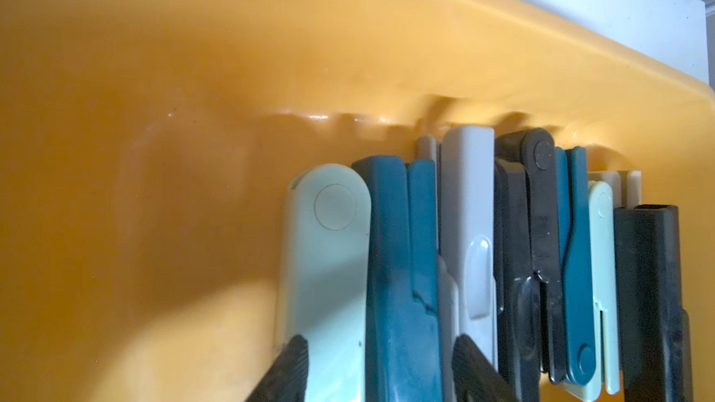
Aiming the tool tip at the mint at <328, 248> without moving forward requires 1.9 centimeters to the left and 2.3 centimeters up.
The fingertips would come level with the mint at <328, 248> after a forward move of 2.1 centimeters.
